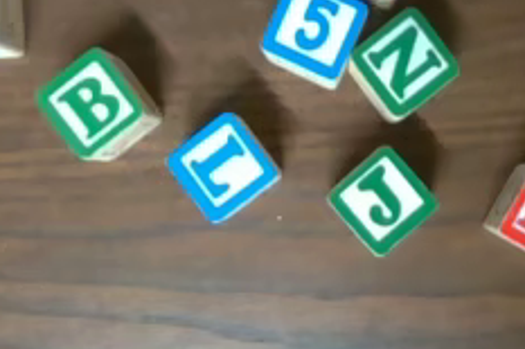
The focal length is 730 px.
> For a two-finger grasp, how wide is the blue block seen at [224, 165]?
About 3 centimetres
